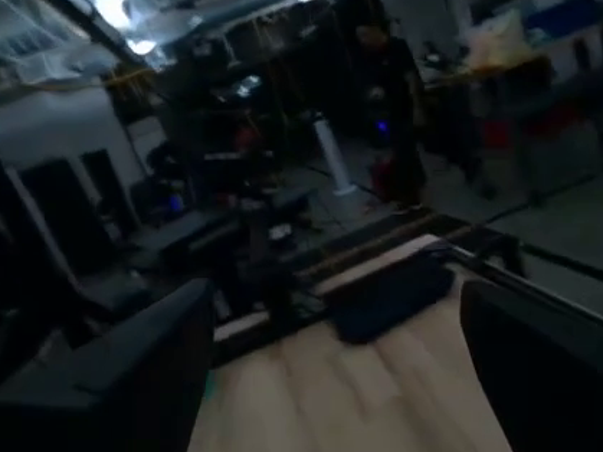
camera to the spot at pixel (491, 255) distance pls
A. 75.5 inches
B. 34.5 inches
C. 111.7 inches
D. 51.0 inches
B

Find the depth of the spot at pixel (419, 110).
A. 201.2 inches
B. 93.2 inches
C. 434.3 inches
A

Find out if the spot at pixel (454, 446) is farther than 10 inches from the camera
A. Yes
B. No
A

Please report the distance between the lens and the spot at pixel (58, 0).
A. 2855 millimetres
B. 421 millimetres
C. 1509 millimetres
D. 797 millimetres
A

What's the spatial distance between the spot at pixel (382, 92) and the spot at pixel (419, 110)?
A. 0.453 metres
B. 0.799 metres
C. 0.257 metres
A

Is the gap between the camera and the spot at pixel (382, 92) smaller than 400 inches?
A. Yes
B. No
A

